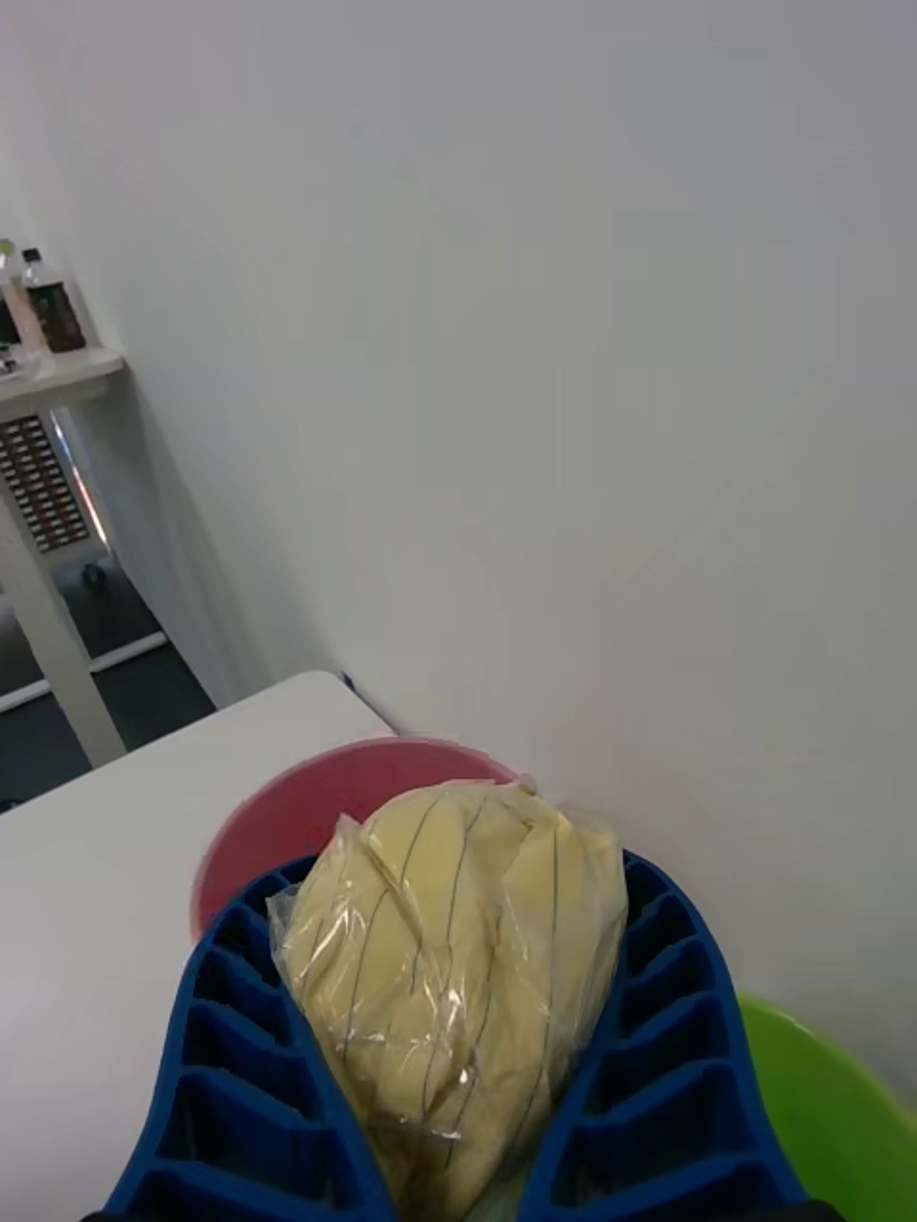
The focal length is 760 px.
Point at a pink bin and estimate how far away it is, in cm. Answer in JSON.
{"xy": [304, 808], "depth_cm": 42.0}
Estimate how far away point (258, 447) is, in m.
0.83
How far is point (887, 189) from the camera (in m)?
0.22
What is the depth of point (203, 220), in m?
0.71
